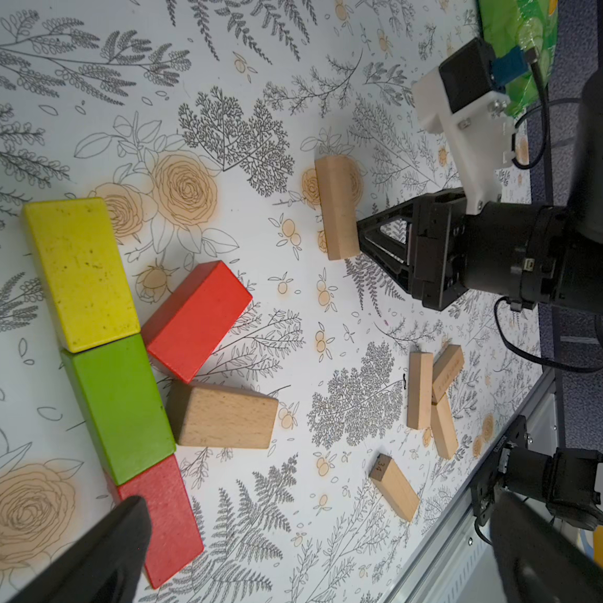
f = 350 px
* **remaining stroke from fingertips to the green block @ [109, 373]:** 0.067 m
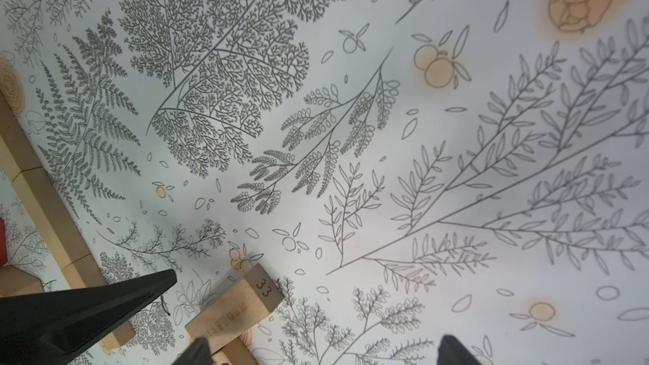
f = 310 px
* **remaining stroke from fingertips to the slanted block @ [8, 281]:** 0.168 m
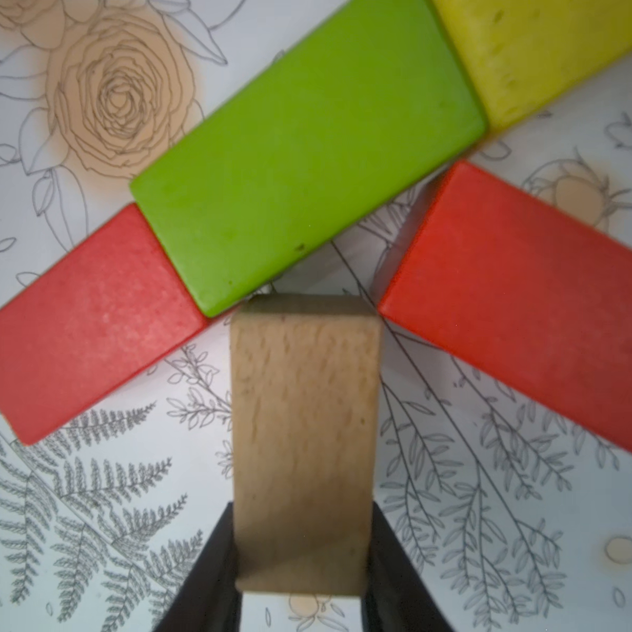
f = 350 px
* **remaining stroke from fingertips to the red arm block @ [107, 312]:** 0.006 m
